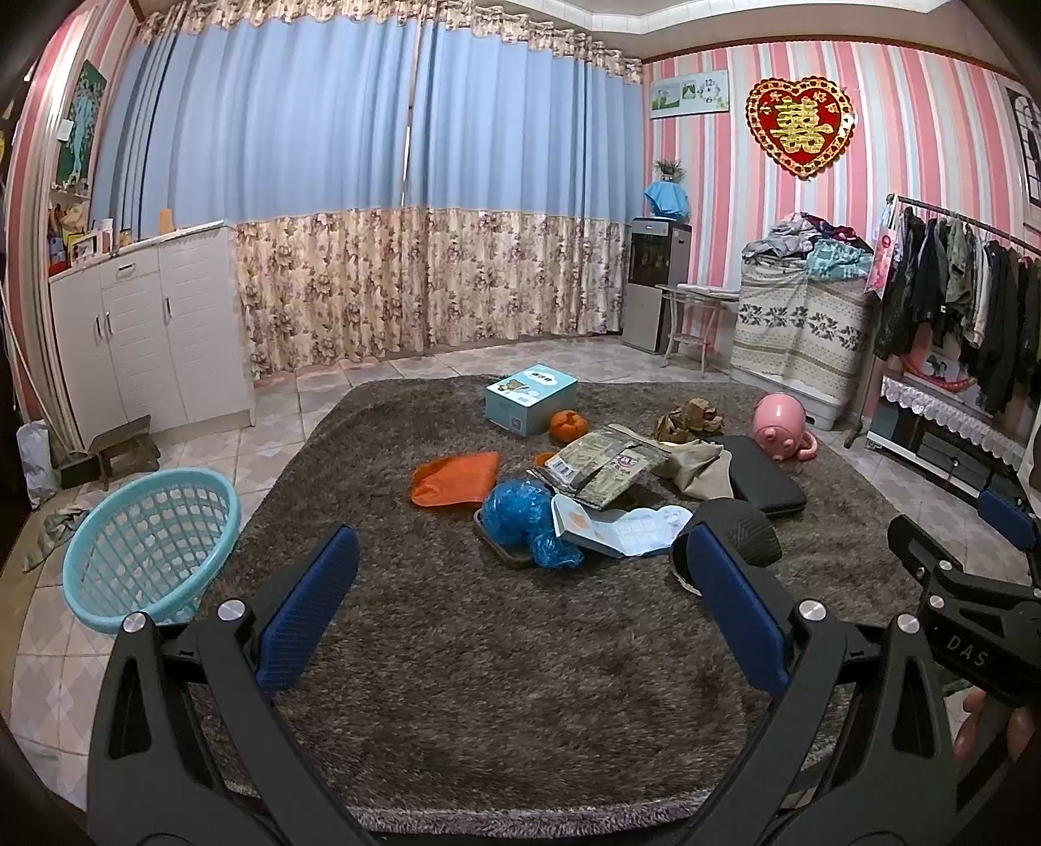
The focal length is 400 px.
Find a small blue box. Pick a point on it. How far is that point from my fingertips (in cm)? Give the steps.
Where the fingertips would meet: pixel (518, 520), depth ≈ 13.1 cm
Small blue box: pixel (522, 403), depth ≈ 48.5 cm
Forward = object depth - fingertip depth = 48.5 - 13.1 = 35.4 cm
Right of the fingertips ≈ 0.4 cm
Down from the fingertips ≈ -4.8 cm
Distance = sqrt(forward^2 + right^2 + down^2) = sqrt(35.4^2 + 0.4^2 + (-4.8)^2) = 35.7 cm
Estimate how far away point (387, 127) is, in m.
1.848
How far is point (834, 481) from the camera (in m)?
0.395
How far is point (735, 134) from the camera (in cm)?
208.4
